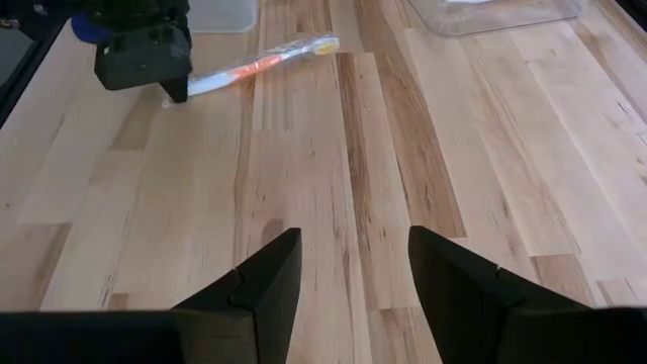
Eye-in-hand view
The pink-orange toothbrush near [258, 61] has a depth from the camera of 356 mm.
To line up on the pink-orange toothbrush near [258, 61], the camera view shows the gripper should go up.
